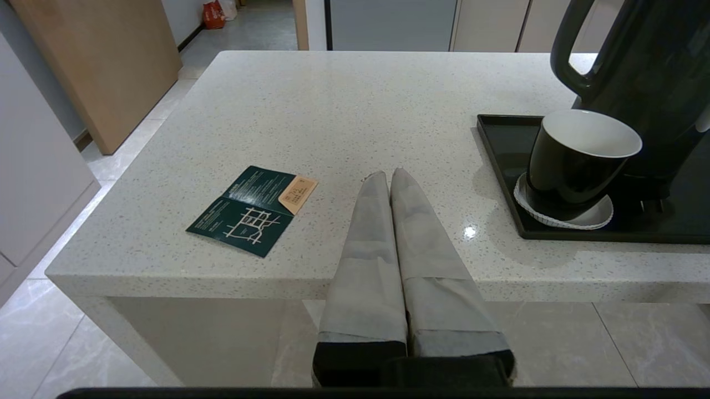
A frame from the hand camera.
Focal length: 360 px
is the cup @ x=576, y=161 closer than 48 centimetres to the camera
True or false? true
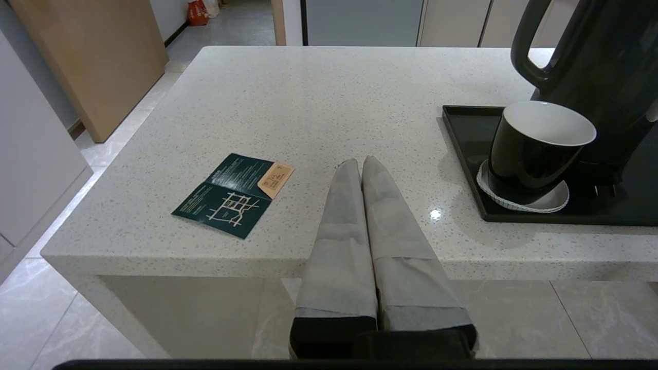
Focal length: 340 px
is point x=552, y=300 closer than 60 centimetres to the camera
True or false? false
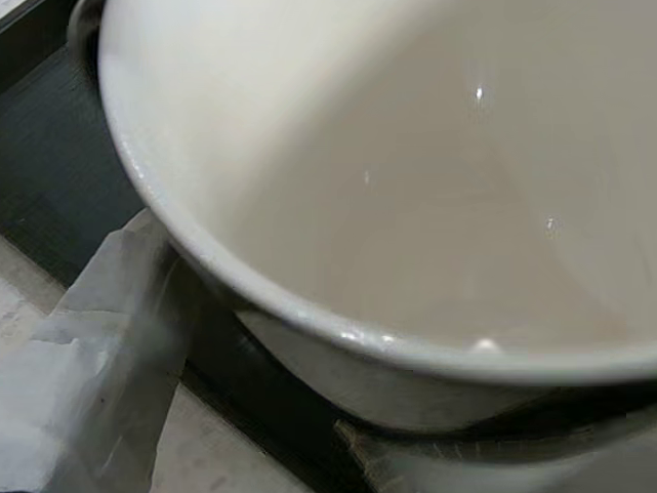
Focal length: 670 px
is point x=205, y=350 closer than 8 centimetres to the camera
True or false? false
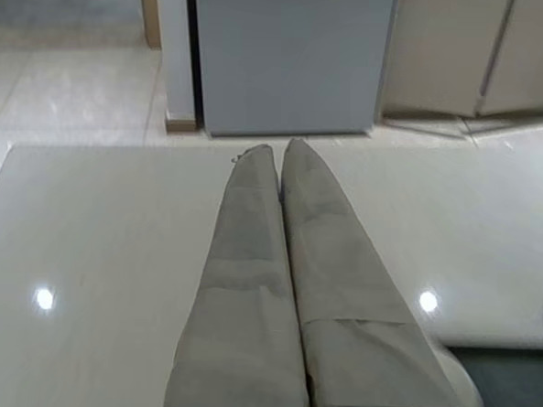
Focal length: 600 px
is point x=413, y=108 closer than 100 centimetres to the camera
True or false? false
